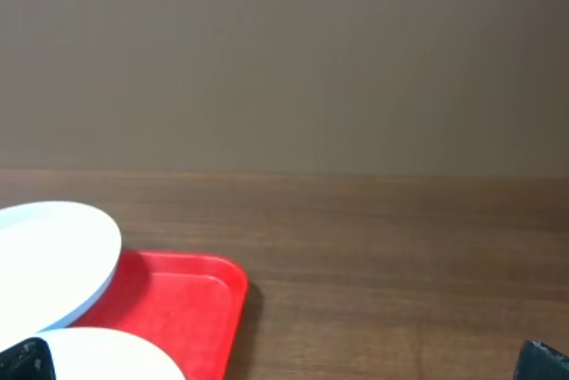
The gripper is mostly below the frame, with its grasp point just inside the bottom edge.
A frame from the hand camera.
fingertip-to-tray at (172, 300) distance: 31.8 cm.
